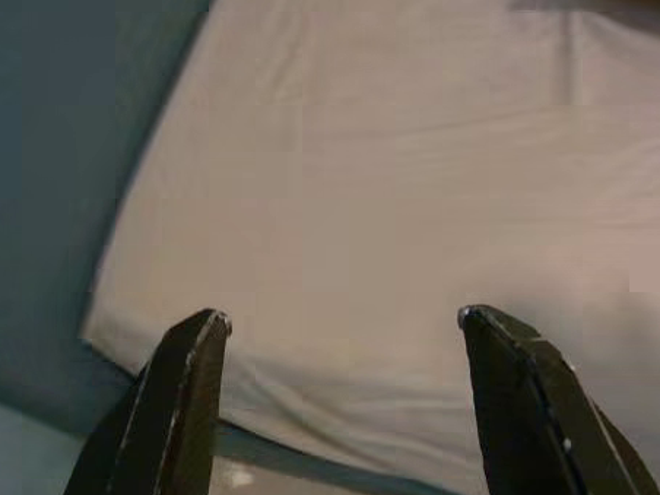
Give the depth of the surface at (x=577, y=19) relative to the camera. 537 mm
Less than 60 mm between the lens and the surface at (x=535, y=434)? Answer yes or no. No
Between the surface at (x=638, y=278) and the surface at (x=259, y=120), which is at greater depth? The surface at (x=259, y=120)
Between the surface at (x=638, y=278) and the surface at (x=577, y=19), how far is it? 261 mm
